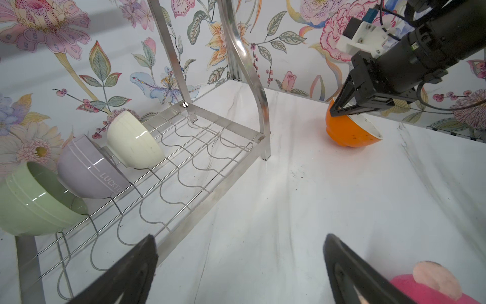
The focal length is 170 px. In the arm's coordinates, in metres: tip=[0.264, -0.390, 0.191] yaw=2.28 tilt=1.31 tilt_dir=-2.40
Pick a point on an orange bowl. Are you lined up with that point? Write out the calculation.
Orange bowl: at (349, 132)
Going straight down, the gripper lands: below the picture
Gap right in the picture ≈ 0.195 m
Gap up in the picture ≈ 0.218 m
Picture right, in the arm's axes = (cos(yaw), sin(yaw)) = (cos(2.28), sin(2.28)) = (-0.651, 0.759)
Picture up, in the arm's axes = (-sin(yaw), cos(yaw)) = (-0.759, -0.651)
Move = gap right × picture right + gap up × picture up = 0.195 × (-0.651, 0.759) + 0.218 × (-0.759, -0.651) = (-0.292, 0.006) m
Goal = tip + move = (0.264, -0.390) + (-0.292, 0.006) = (-0.028, -0.384) m
Length of the move = √((-0.292)² + 0.006²) = 0.292 m
Lined up (within 0.02 m)? 0.292 ≥ 0.02, so no
